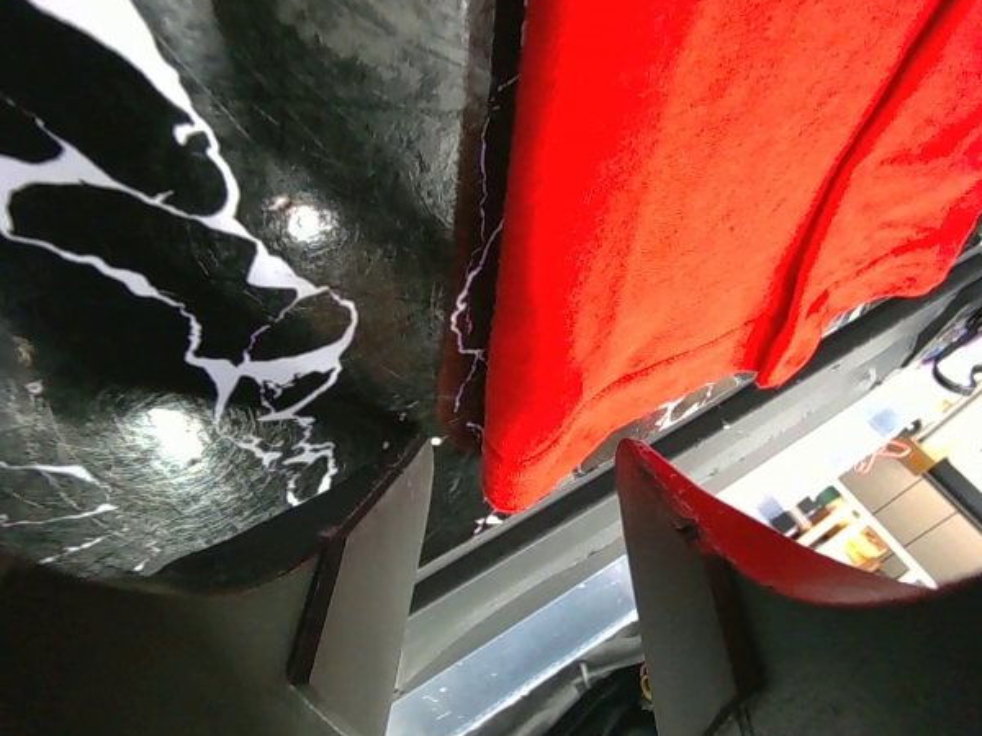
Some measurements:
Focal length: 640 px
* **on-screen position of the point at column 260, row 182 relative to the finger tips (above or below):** above
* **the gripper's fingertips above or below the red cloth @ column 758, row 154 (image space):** below
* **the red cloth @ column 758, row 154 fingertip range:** 82 millimeters
